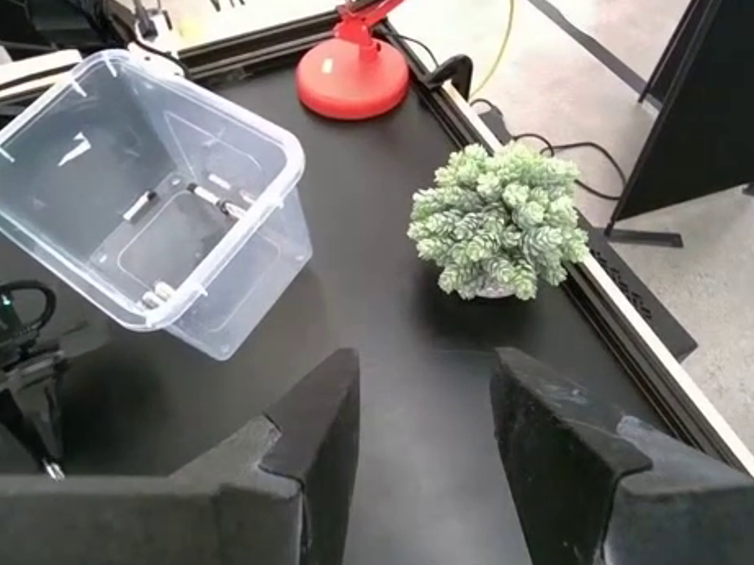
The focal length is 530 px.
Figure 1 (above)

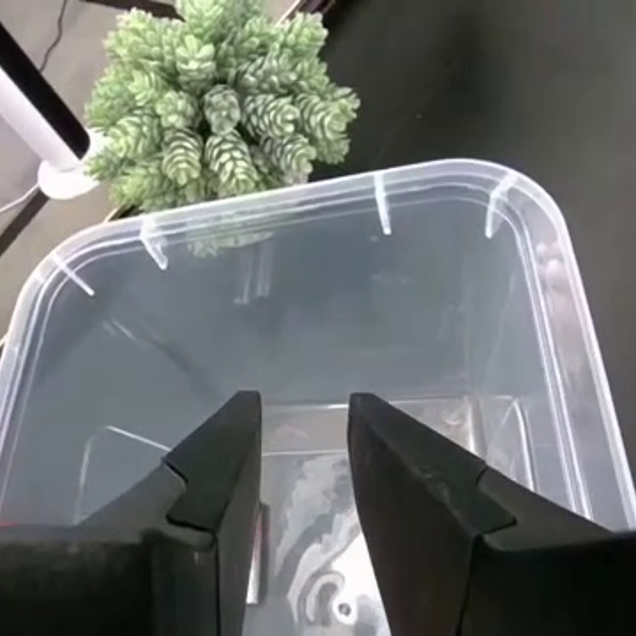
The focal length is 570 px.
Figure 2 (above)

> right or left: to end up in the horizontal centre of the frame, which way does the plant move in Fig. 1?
left
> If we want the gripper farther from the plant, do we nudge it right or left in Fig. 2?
right
